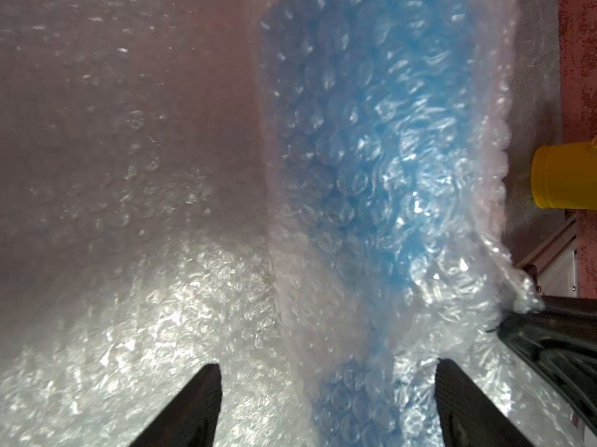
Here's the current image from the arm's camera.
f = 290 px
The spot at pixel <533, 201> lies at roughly 42 cm from the camera.
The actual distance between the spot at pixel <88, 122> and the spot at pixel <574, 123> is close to 69 cm.
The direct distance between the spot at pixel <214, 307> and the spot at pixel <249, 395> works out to 6 cm.
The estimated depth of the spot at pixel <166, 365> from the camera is 16 cm.
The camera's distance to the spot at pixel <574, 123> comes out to 47 cm.
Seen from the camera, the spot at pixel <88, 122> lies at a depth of 13 cm.
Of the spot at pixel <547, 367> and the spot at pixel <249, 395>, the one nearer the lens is the spot at pixel <547, 367>.
